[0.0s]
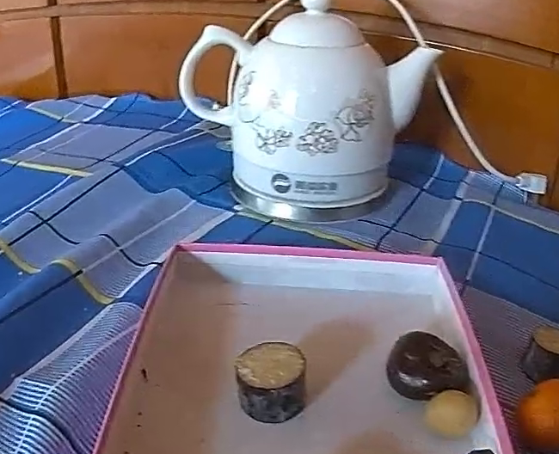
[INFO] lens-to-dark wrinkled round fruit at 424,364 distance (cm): 27.3
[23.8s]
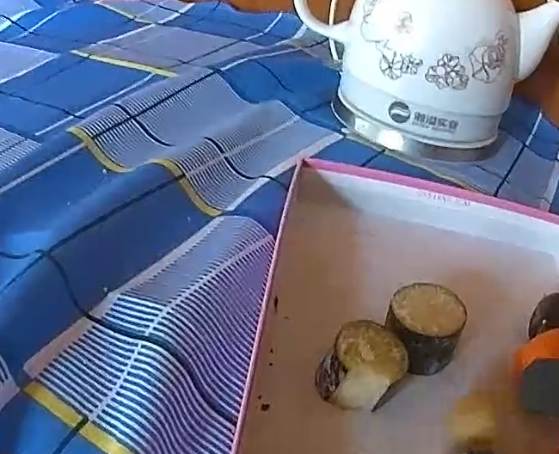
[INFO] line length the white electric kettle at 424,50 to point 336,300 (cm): 22.0
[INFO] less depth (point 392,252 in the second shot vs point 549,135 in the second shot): point 392,252 in the second shot
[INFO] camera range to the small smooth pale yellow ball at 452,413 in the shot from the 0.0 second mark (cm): 24.6
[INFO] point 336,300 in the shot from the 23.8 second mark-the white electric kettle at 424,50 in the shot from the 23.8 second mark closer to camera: point 336,300 in the shot from the 23.8 second mark
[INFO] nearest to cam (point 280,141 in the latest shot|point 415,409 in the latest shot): point 415,409 in the latest shot
